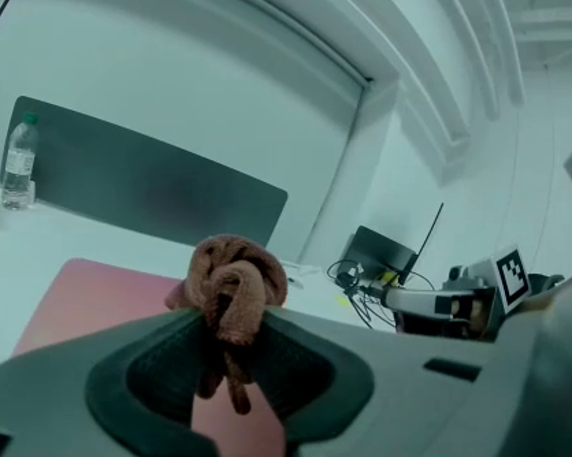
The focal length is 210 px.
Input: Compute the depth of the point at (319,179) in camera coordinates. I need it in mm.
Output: 1065 mm.
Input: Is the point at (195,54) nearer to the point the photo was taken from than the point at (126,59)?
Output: No.
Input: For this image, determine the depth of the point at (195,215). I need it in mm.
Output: 511 mm.
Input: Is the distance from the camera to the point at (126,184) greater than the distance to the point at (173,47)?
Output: No.
